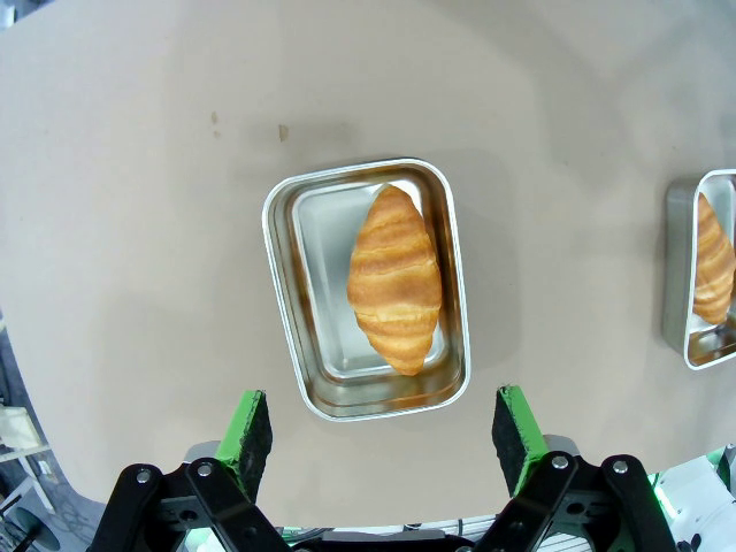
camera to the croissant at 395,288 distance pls ~288 mm
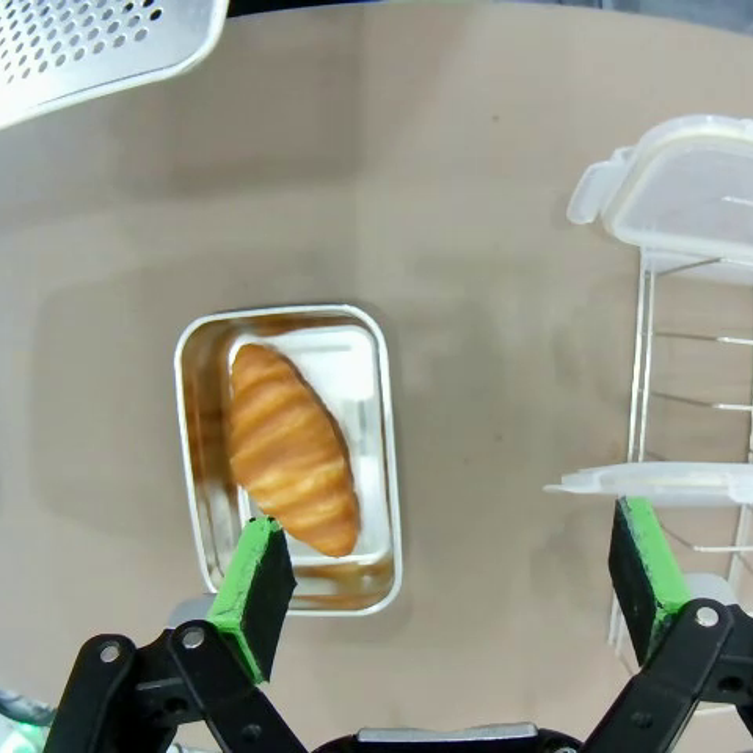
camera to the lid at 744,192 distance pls ~244 mm
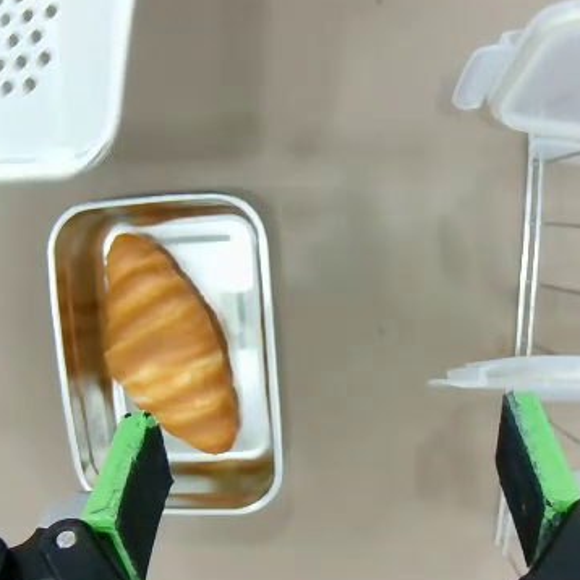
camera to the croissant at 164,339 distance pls ~327 mm
